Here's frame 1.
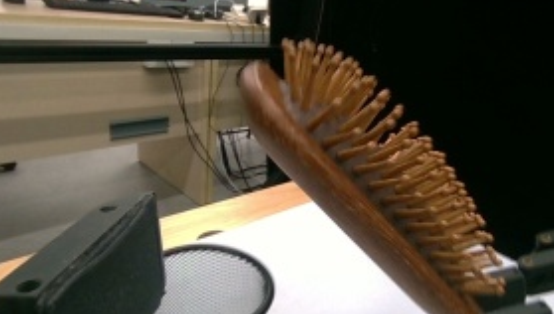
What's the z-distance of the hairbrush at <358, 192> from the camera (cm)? 13.4
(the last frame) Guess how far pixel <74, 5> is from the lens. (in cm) 151.0
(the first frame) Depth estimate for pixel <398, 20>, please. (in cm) 142.2
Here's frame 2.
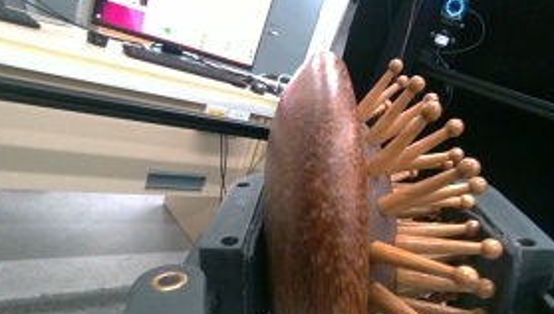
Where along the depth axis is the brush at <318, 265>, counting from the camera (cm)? 7.0
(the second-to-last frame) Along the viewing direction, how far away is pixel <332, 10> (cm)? 146.2
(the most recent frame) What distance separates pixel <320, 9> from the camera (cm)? 505.6
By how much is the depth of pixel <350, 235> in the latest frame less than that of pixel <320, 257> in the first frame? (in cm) 40.8
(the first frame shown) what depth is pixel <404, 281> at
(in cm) 14.3
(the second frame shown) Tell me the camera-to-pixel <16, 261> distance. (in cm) 146.6
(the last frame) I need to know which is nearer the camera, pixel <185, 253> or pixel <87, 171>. pixel <87, 171>
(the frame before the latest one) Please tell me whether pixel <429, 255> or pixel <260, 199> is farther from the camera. pixel <260, 199>
